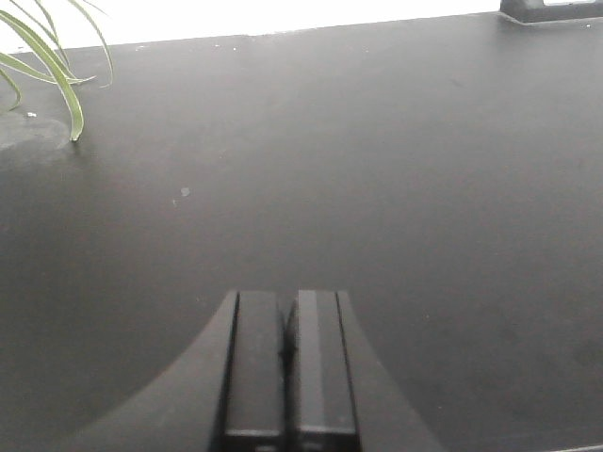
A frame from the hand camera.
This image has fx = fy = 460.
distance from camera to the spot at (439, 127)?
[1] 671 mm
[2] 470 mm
2
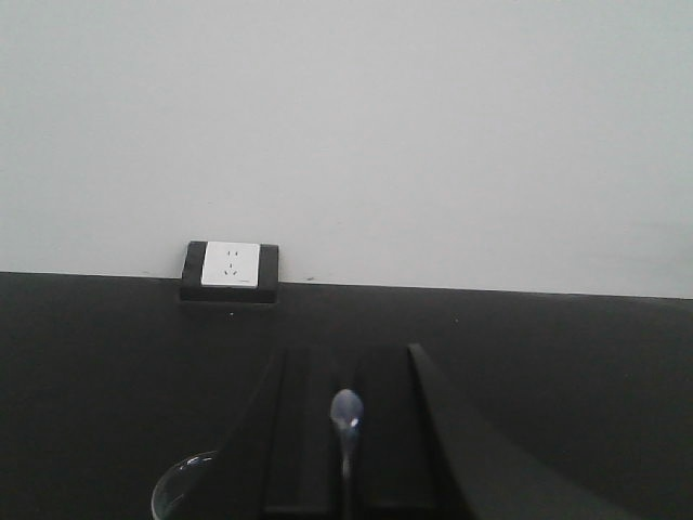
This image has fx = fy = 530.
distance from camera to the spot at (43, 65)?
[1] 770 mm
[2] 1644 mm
1
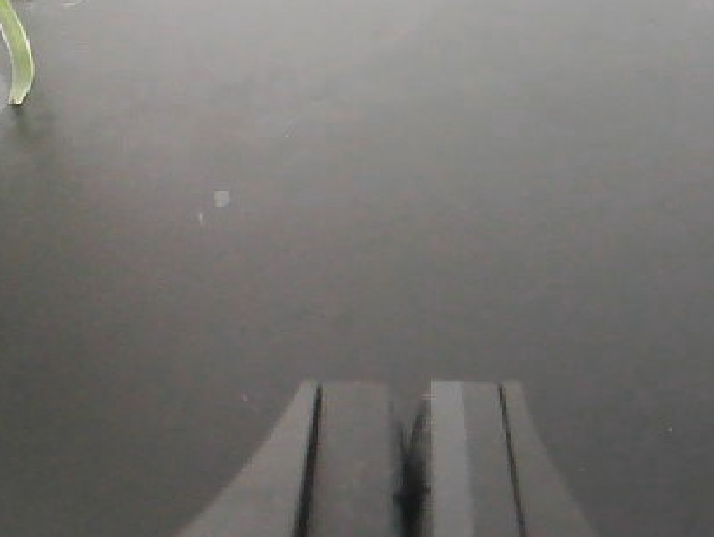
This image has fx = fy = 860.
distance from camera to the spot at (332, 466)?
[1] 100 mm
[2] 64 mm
1
